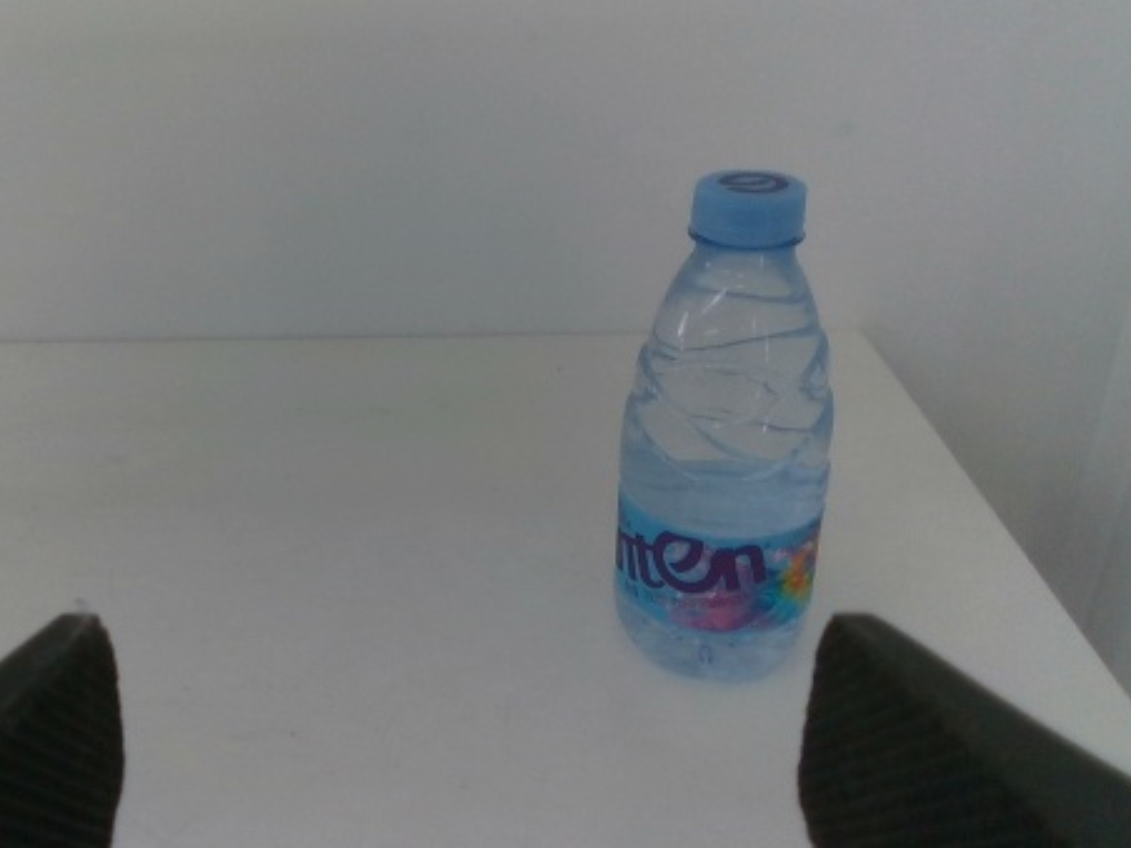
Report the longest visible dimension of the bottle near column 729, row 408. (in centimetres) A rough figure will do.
approximately 16 cm
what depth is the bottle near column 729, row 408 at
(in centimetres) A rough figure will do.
approximately 33 cm
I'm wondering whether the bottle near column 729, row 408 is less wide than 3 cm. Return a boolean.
false
